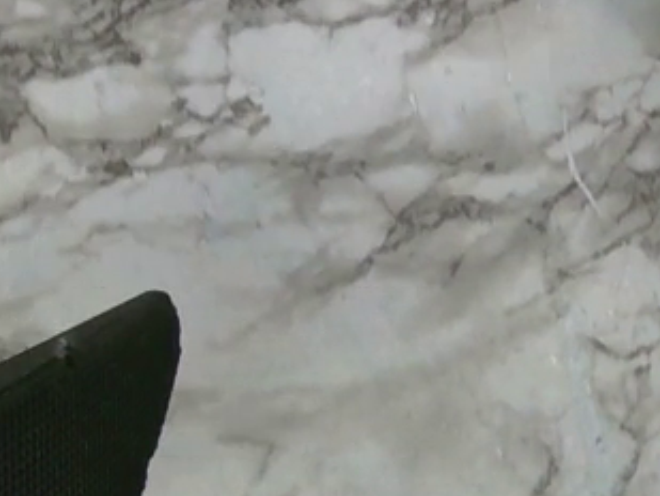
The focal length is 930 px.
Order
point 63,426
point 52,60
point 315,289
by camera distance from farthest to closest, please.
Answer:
point 315,289
point 52,60
point 63,426

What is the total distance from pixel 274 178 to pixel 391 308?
0.058 meters

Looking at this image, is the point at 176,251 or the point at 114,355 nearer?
the point at 114,355

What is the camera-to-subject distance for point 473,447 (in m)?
0.320

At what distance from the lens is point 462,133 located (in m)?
0.314

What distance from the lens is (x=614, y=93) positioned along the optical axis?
1.072ft

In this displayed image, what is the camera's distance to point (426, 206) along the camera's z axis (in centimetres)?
31.2

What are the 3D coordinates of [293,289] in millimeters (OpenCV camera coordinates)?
(-10, 13, 303)

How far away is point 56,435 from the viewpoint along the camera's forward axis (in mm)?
114

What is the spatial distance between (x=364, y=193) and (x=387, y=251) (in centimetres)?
2.1

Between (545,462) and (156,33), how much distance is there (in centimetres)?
19.5

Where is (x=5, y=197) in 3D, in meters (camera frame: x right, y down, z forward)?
(-0.091, -0.015, 0.283)

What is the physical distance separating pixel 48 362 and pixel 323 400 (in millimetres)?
198

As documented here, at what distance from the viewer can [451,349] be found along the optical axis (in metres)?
0.317

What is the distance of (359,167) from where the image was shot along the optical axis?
0.306 metres

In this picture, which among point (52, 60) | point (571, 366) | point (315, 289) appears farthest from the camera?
point (571, 366)

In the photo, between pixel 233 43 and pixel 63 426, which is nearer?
pixel 63 426

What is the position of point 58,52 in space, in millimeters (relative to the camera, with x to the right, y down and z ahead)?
(-78, -57, 284)

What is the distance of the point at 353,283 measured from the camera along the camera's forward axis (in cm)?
30.8

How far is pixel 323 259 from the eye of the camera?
305 mm

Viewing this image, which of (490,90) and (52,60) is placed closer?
(52,60)

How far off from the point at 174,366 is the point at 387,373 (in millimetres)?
164

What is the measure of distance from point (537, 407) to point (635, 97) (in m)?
0.119
